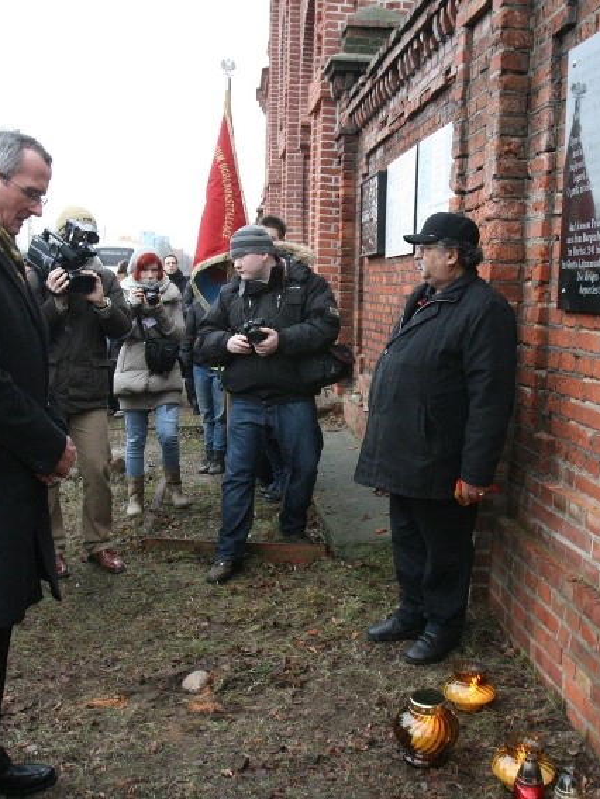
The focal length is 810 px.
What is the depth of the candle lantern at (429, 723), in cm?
269.7
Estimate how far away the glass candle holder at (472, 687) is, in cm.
311.9
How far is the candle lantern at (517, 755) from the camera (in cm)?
259.8
